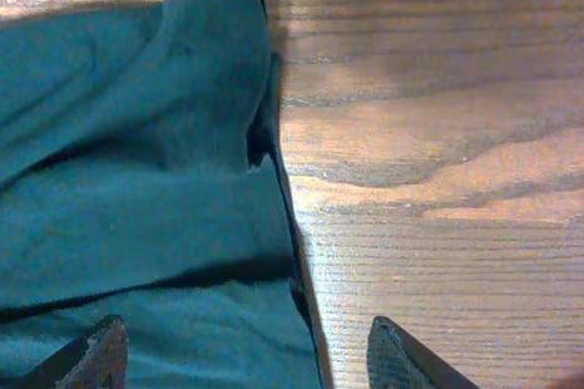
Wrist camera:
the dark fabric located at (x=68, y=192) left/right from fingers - left: 8.7 cm
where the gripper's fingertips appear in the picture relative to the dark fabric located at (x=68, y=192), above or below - below
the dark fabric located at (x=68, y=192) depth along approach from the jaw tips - 10.7 cm
